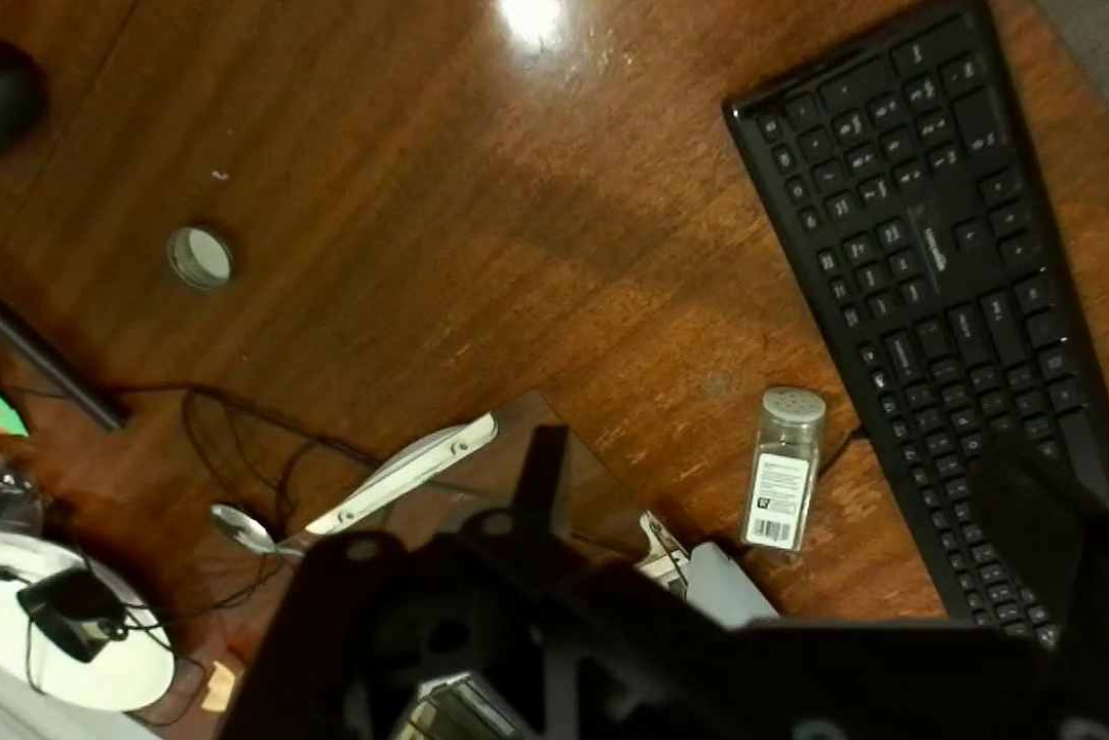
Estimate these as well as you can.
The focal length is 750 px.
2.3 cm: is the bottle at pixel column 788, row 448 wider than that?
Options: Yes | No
Yes
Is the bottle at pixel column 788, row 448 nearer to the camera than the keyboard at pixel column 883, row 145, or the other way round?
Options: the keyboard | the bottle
the keyboard
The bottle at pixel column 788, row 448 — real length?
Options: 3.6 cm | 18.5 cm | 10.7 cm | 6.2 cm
10.7 cm
